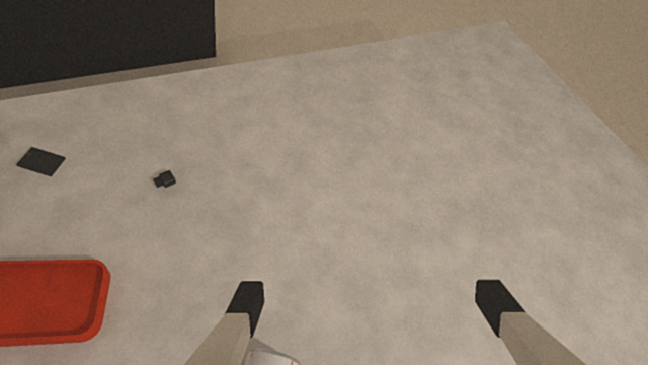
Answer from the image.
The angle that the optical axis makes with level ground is 55°.
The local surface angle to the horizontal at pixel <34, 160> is 0°.
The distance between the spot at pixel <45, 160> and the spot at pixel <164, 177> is 6.8in.
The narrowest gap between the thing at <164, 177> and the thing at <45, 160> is 5.3in.
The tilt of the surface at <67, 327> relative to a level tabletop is 0°.
